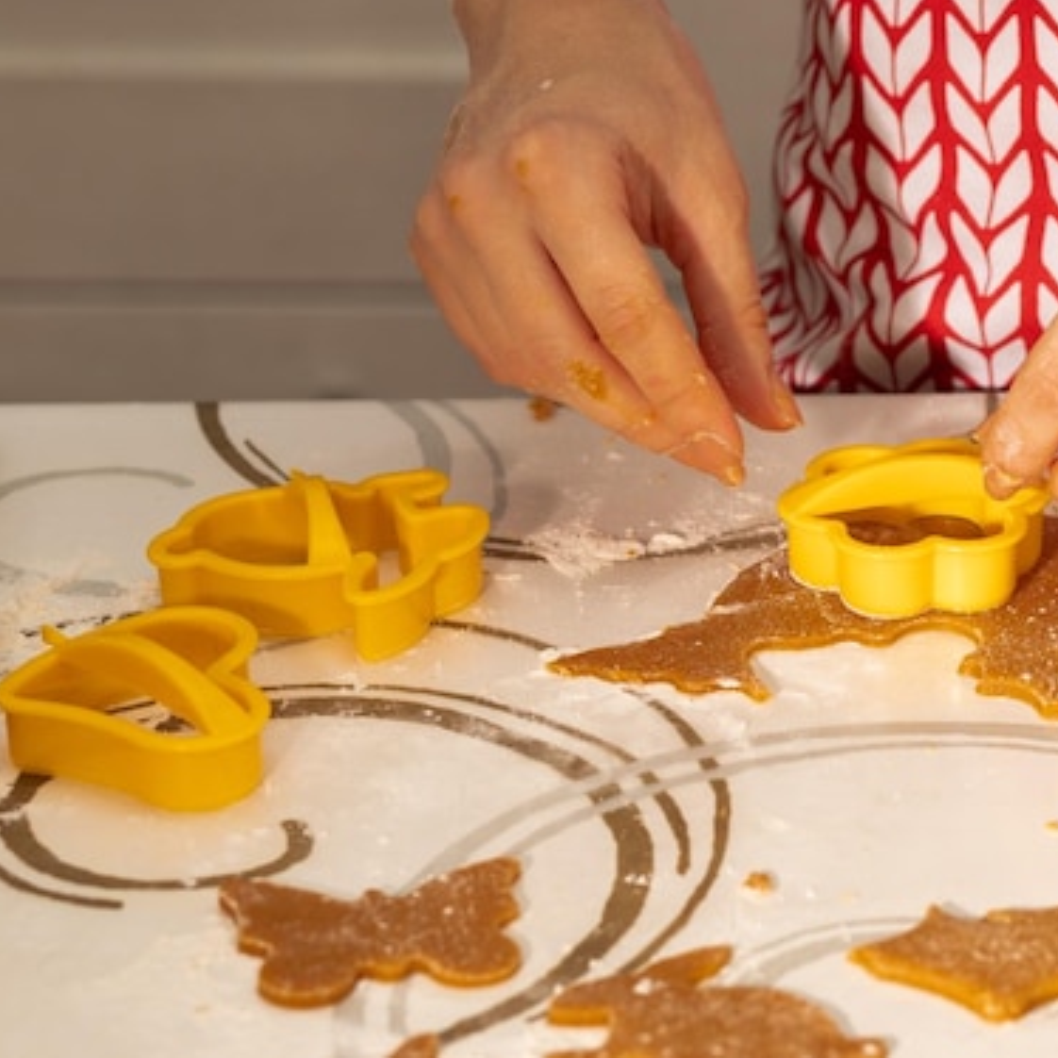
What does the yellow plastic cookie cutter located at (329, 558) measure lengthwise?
8.5 centimetres.
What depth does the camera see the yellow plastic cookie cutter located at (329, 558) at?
88.5 centimetres.
